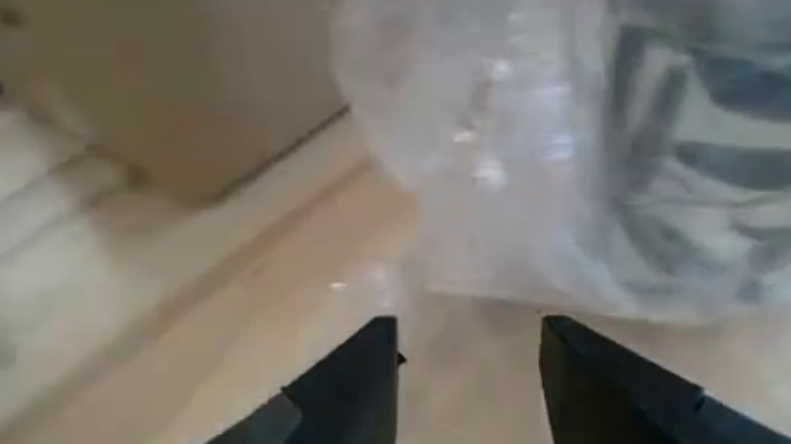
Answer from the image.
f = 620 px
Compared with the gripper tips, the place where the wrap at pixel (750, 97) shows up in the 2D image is higher.
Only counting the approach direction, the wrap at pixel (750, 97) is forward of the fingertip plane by 8.8 centimeters.
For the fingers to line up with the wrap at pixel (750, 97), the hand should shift 9.5 centimeters right.
